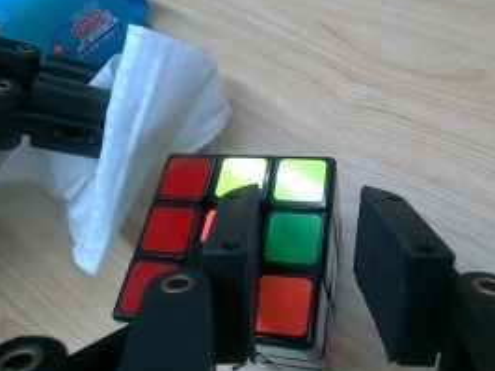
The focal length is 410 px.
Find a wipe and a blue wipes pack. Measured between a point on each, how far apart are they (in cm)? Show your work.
Wipe: at (170, 109), depth ≈ 13.8 cm
Blue wipes pack: at (67, 15), depth ≈ 22.1 cm
Gap across the image ≈ 10.5 cm
Depth gap = 22.1 − 13.8 = 8.3 cm
Distance = √(gap across the image² + depth gap²) = √(10.5² + 8.3²) = 13.4 cm
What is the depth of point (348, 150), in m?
0.189
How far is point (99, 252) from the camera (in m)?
0.138
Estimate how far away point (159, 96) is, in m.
0.132
